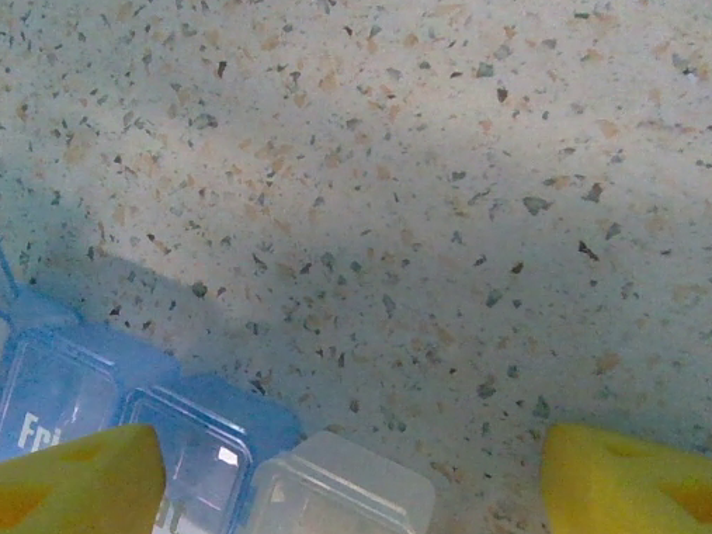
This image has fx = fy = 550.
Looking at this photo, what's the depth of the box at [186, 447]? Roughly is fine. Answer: About 4 in
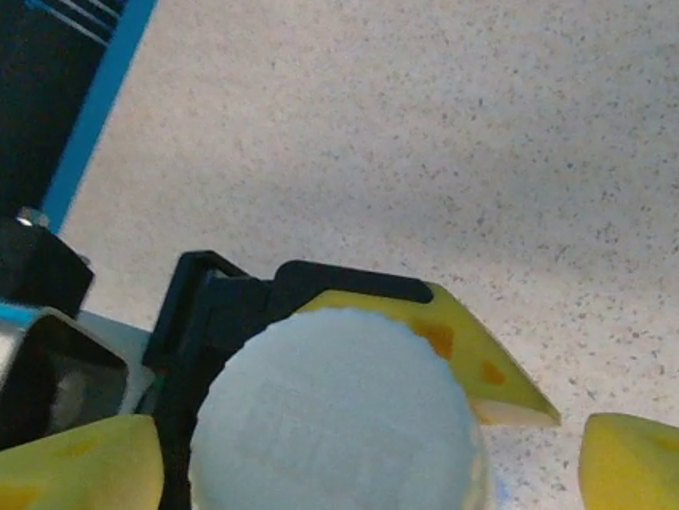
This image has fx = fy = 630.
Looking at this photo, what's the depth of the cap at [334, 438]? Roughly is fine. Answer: About 3 in
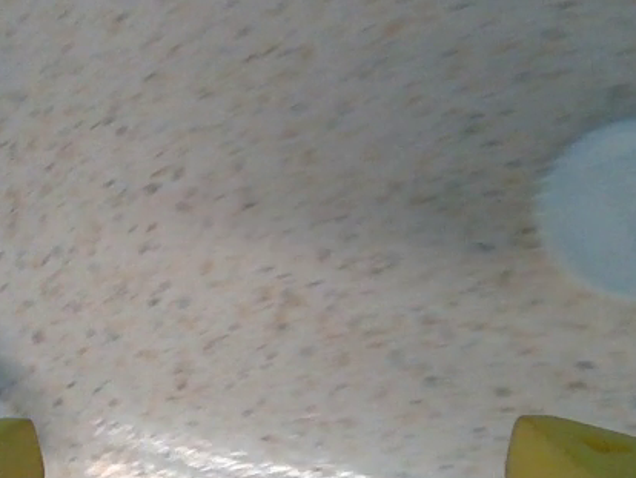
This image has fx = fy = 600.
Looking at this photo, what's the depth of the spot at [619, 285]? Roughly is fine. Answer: About 6 in
